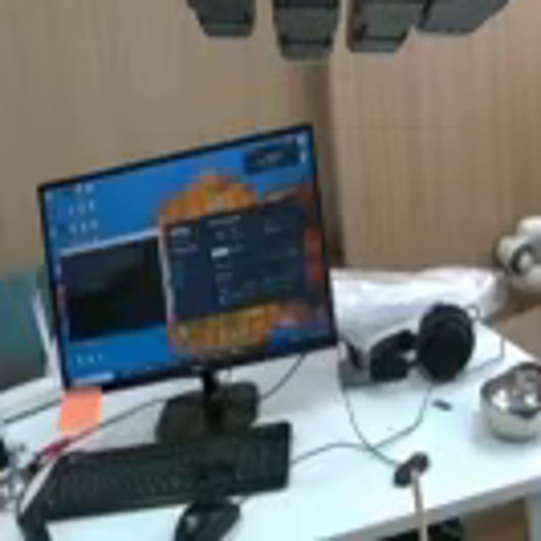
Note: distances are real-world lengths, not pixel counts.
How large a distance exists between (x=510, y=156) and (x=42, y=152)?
2227 mm

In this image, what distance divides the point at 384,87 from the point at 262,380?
163.4 cm

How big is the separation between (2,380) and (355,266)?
166.9 cm

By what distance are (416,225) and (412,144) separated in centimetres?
28.6

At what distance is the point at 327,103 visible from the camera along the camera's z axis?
266.3 cm

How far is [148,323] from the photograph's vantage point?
1083 millimetres

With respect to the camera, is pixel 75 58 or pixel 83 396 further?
pixel 75 58

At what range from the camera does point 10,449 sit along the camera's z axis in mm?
1123

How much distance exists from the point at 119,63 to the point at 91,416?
1834 millimetres

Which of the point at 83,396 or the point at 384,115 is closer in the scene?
the point at 83,396

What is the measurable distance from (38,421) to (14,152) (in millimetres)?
1651

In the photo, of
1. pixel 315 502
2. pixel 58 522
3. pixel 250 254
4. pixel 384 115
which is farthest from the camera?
pixel 384 115

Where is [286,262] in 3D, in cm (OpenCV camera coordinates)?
(3.1, -1.1, 106.0)

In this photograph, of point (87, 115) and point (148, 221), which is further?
point (87, 115)

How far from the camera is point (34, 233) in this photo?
267.3 cm

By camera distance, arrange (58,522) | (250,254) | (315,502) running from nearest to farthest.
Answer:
(315,502) < (58,522) < (250,254)

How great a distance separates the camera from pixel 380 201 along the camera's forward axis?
2.580 m

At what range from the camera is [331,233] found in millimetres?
2668

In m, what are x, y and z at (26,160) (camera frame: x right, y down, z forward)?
(-1.150, -0.390, 2.621)

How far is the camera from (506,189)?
2.691 m

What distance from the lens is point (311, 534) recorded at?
0.751 m

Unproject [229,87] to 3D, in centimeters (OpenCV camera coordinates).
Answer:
(-19.2, -65.0, 263.6)

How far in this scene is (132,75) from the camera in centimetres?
260.1
